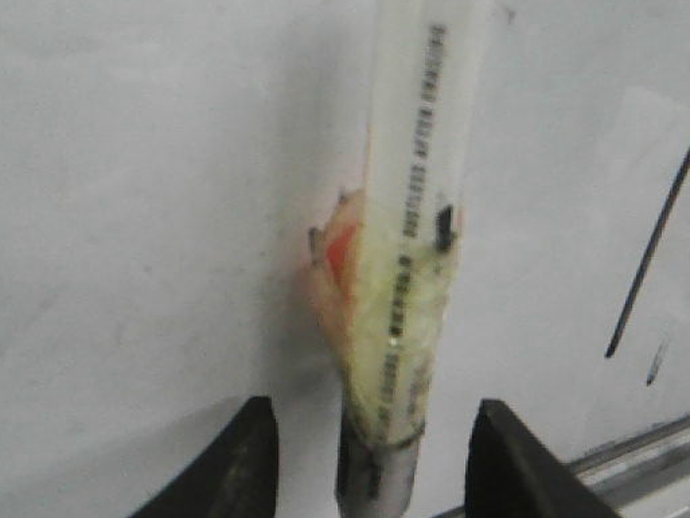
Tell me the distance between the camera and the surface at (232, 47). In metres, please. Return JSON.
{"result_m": 0.096}
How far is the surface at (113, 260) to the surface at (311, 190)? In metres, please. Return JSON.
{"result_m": 0.033}
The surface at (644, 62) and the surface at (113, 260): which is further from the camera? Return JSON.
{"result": "surface at (644, 62)"}
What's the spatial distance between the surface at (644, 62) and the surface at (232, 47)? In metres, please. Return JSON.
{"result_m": 0.091}
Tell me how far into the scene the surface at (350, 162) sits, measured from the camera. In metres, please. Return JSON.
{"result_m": 0.114}
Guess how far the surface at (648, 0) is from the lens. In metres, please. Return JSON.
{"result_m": 0.130}
